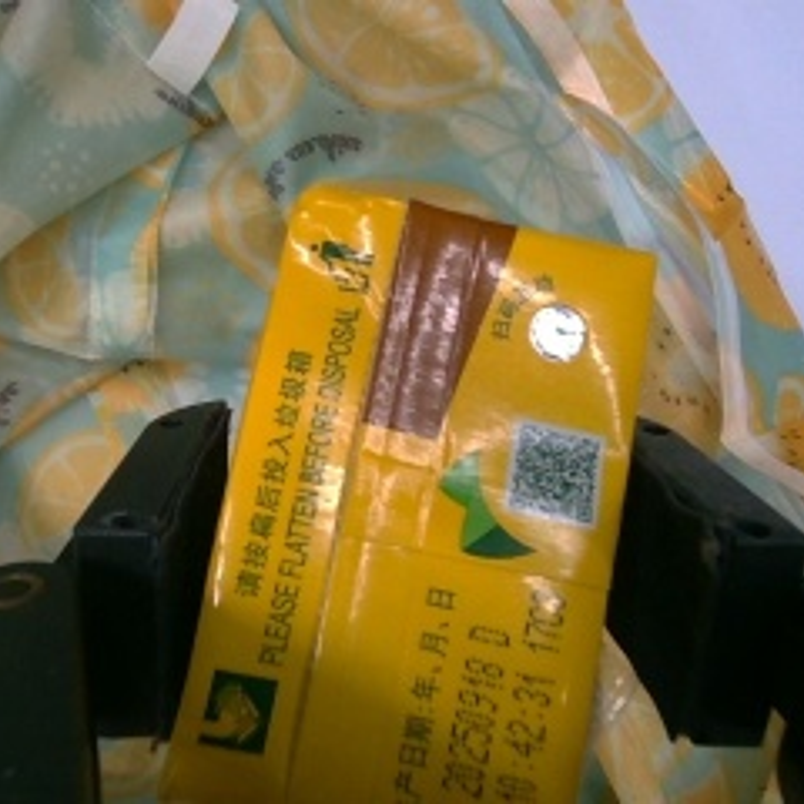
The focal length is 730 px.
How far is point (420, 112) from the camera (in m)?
0.166
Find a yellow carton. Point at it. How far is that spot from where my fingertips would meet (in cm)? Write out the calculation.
Where the fingertips would meet: at (388, 444), depth: about 11.2 cm
Yellow carton: at (386, 685), depth: about 6.9 cm
Forward = object depth - fingertip depth = 6.9 - 11.2 = -4.3 cm
Right of the fingertips: about -0.3 cm
Down from the fingertips: about 2.0 cm
Total distance = sqrt(forward^2 + right^2 + down^2) = sqrt((-4.3)^2 + (-0.3)^2 + 2.0^2) = 4.8 cm
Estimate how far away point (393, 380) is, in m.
0.074
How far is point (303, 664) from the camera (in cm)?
6.8
